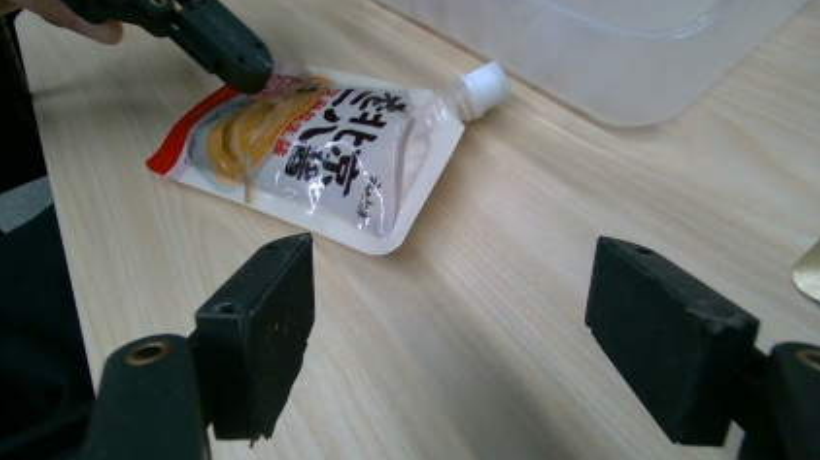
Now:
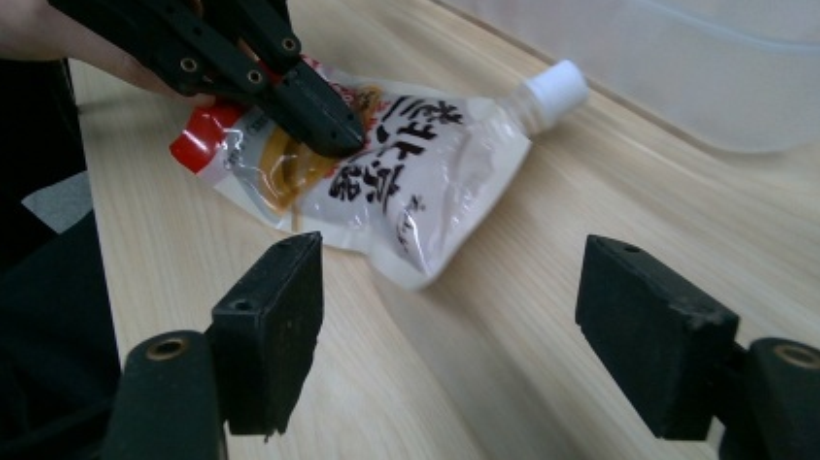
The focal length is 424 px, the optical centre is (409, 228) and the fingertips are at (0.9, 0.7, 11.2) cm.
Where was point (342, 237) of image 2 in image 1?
[302, 214]
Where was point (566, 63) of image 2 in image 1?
[494, 62]
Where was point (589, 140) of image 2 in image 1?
[509, 121]
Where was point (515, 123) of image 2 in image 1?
[451, 110]
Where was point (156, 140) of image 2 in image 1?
[114, 127]
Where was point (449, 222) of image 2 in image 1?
[400, 198]
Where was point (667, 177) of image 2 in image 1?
[570, 149]
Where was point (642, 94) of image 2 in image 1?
[551, 82]
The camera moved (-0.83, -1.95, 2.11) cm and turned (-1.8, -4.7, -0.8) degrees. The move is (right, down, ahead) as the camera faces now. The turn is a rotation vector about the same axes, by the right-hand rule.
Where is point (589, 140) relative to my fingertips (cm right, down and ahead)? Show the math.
In image 1: (509, 121)
Lens distortion: small
Without the rotation = (509, 121) rotated by (1.8, 4.7, 0.8) degrees = (549, 106)
Parallax in x = 549 - 589 = -40 px
Pixels from centre = 549 - 409 = 140 px
Depth = (focal length * move right - pixels from centre * move ahead) / parallax = (424 * (-0.83) - 140 * 2.11) / (-40) = (-351.92 - 295.4) / (-40) = -647.32 / (-40) = 16.2 cm
Right of the camera = (x - centre x) * depth / focal length = (589 - 409) * 16.2 / 424 = 6.9 cm
Down from the camera = (y - centre y) * depth / focal length = (140 - 228) * 16.2 / 424 = -3.4 cm
Offset = (right, down, depth) - fingertips = (6.9, -3.4, 16.2) - (0.9, 0.7, 11.2) = (6.0, -4.1, 5.0) cm
Would closing now pinch that exact spot? no
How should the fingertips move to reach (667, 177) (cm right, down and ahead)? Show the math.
In image 1: (570, 149)
Lens distortion: small
Without the rotation = (570, 149) rotated by (1.8, 4.7, 0.8) degrees = (614, 135)
Parallax in x = 614 - 667 = -53 px
Pixels from centre = 614 - 409 = 205 px
Depth = (focal length * move right - pixels from centre * move ahead) / parallax = (424 * (-0.83) - 205 * 2.11) / (-53) = (-351.92 - 432.55) / (-53) = -784.47 / (-53) = 14.8 cm
Right of the camera = (x - centre x) * depth / focal length = (667 - 409) * 14.8 / 424 = 9.0 cm
Down from the camera = (y - centre y) * depth / focal length = (177 - 228) * 14.8 / 424 = -1.8 cm
Offset = (right, down, depth) - fingertips = (9.0, -1.8, 14.8) - (0.9, 0.7, 11.2) = (8.1, -2.5, 3.6) cm
Would closing now pinch that exact spot? no
